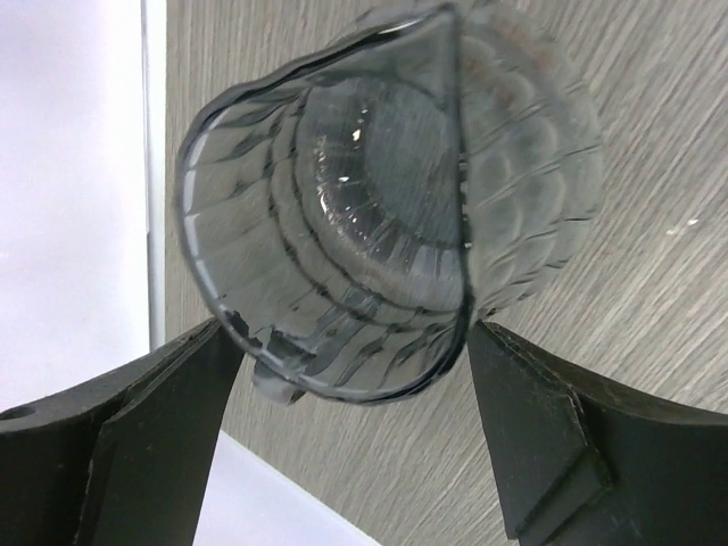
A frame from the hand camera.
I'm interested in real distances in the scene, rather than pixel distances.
Prompt: Please compute the straight-line distance between the point at (224, 378) and the point at (117, 358). A rough figure will do.
Response: 24 cm

Prompt: Please compare the point at (112, 255) and the point at (225, 18) and say which is nearer to the camera.
Response: The point at (225, 18)

Prompt: The point at (198, 74) vs the point at (117, 358): is the first one nearer the camera?
Response: Yes

Prompt: Of the point at (224, 378) and the point at (585, 510), which is a longer way from the camera?
Response: The point at (224, 378)

Prompt: How far is it from the point at (225, 18) over to the point at (198, 74)? A rough figure will do.
Response: 3 cm

